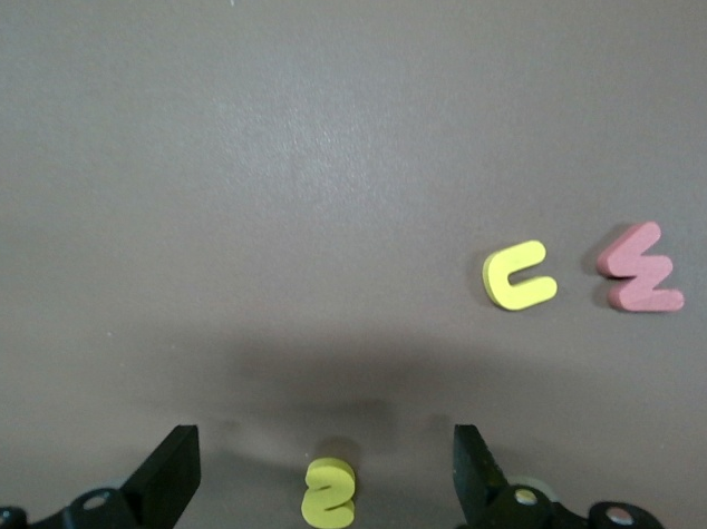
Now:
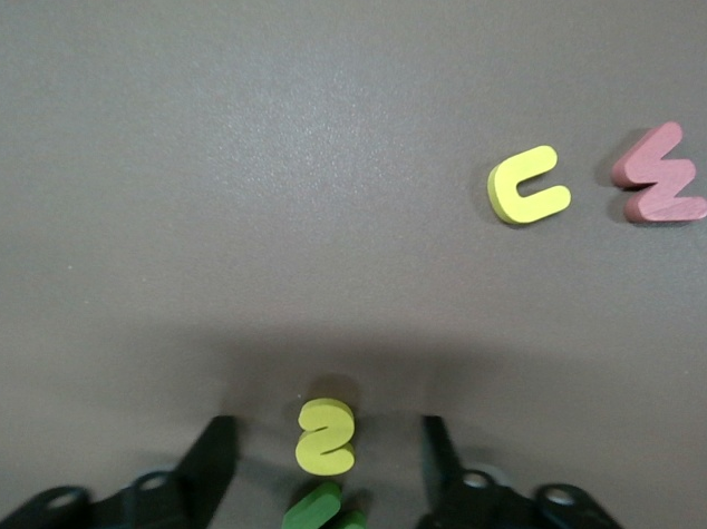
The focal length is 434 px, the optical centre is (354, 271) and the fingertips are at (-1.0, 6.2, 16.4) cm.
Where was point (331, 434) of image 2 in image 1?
[334, 492]
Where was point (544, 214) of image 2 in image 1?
[533, 302]
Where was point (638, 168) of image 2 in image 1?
[620, 262]
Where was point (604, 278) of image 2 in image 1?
[588, 358]
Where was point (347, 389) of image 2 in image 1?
[349, 449]
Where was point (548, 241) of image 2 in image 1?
[536, 323]
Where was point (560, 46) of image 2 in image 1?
[551, 148]
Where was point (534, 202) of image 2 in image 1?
[524, 291]
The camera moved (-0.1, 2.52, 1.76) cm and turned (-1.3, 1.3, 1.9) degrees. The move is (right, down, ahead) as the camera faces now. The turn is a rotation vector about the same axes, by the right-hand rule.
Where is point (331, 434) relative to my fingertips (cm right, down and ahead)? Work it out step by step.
Match in image 1: (334, 492)
Lens distortion: small
Without the rotation = (334, 492) rotated by (1.3, -1.3, -1.9) degrees = (332, 481)
Parallax in y = 481 - 434 = 47 px
Pixels from centre = 481 - 271 = 210 px
Depth = (focal length * move down - pixels from centre * move ahead) / parallax = (434 * 2.52 - 210 * 1.76) / 47 = (1093.68 - 369.6) / 47 = 724.08 / 47 = 15.4 cm
Right of the camera = (x - centre x) * depth / focal length = (331 - 354) * 15.4 / 434 = -0.8 cm
Down from the camera = (y - centre y) * depth / focal length = (434 - 271) * 15.4 / 434 = 5.8 cm
Offset = (right, down, depth) - fingertips = (-0.8, 5.8, 15.4) - (-1.0, 6.2, 16.4) = (0.2, -0.4, -1.0) cm
Would closing now pinch that exact spot? yes
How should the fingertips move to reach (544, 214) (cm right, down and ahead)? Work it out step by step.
Match in image 1: (533, 302)
Lens distortion: small
Without the rotation = (533, 302) rotated by (1.3, -1.3, -1.9) degrees = (522, 286)
Parallax in y = 286 - 214 = 72 px
Pixels from centre = 286 - 271 = 15 px
Depth = (focal length * move down - pixels from centre * move ahead) / parallax = (434 * 2.52 - 15 * 1.76) / 72 = (1093.68 - 26.4) / 72 = 1067.28 / 72 = 14.8 cm
Right of the camera = (x - centre x) * depth / focal length = (544 - 354) * 14.8 / 434 = 6.5 cm
Down from the camera = (y - centre y) * depth / focal length = (214 - 271) * 14.8 / 434 = -1.9 cm
Offset = (right, down, depth) - fingertips = (6.5, -1.9, 14.8) - (-1.0, 6.2, 16.4) = (7.5, -8.1, -1.6) cm
Would closing now pinch that exact spot? no
